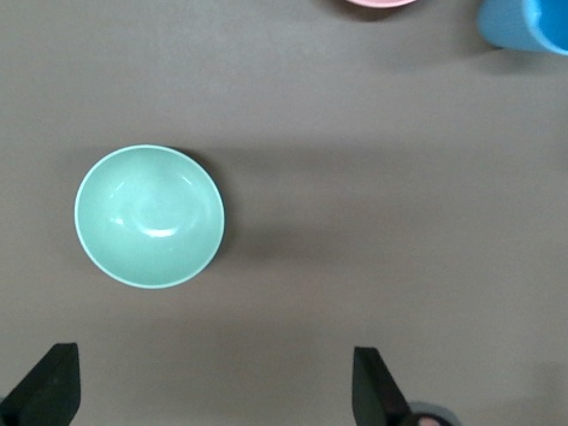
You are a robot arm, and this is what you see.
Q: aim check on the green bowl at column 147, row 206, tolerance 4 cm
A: no
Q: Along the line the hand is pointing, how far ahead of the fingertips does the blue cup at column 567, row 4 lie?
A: 24.2 cm
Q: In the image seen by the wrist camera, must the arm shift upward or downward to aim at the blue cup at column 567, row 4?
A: up
